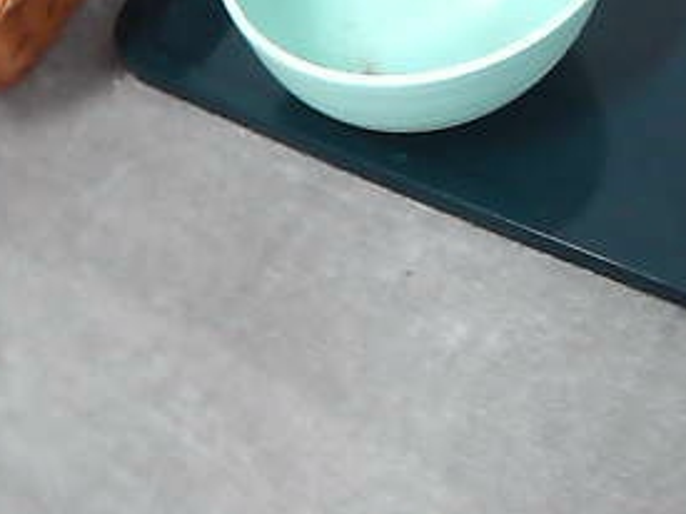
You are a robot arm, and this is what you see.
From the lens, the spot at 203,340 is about 0.353 meters away.
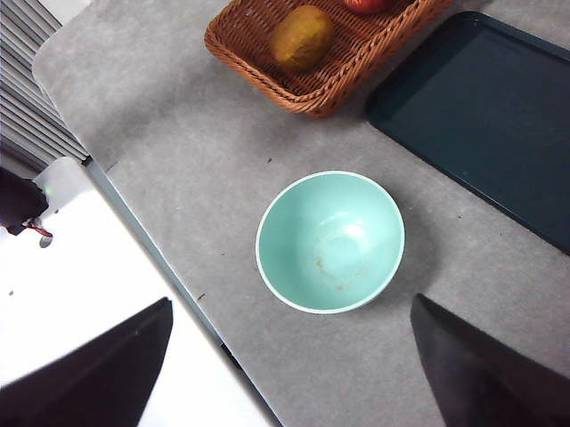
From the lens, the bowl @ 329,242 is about 0.370 meters away.
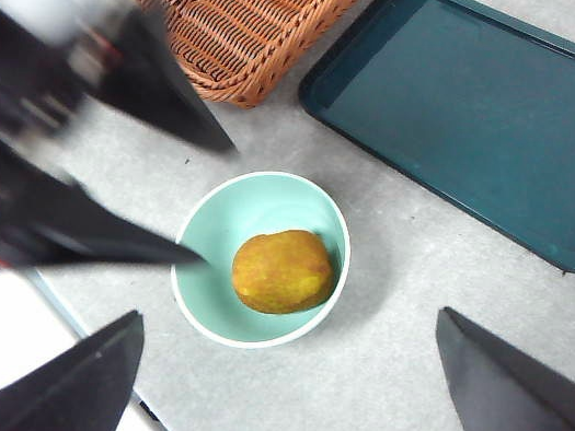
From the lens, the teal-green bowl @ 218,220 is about 0.361 meters away.
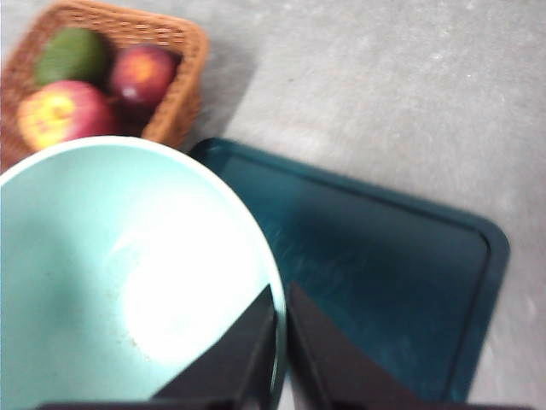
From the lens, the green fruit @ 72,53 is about 0.335 meters away.
